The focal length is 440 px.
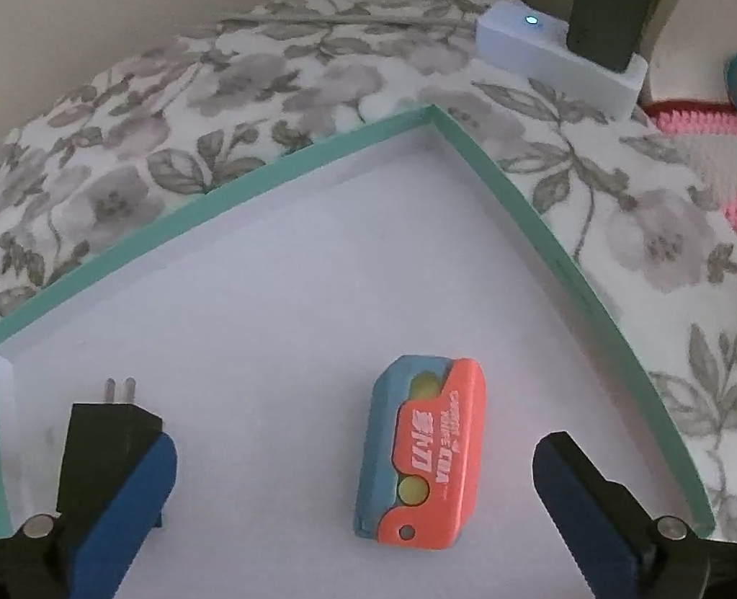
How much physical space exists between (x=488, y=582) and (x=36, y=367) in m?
0.250

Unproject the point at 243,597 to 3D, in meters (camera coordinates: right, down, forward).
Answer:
(-0.049, 0.119, 0.143)

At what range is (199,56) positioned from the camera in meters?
0.304

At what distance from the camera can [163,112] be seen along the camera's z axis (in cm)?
27.6

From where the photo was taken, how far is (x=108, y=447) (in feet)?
0.485

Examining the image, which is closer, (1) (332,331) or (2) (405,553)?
(2) (405,553)

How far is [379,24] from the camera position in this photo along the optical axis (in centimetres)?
29.2

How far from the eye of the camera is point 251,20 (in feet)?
1.044

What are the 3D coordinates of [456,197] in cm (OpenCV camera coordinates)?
(4.3, -5.0, 21.2)

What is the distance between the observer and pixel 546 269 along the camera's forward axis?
0.178m

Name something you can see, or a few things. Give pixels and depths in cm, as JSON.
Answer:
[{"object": "orange-and-blue box", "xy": [423, 453], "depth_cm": 14.3}]

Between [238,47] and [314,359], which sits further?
[238,47]

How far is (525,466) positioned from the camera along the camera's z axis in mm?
156

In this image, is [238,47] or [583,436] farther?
[238,47]

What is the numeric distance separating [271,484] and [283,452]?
1.4 centimetres

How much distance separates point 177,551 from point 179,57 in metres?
0.358

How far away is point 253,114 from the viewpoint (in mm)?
259

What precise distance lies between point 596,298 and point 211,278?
172mm
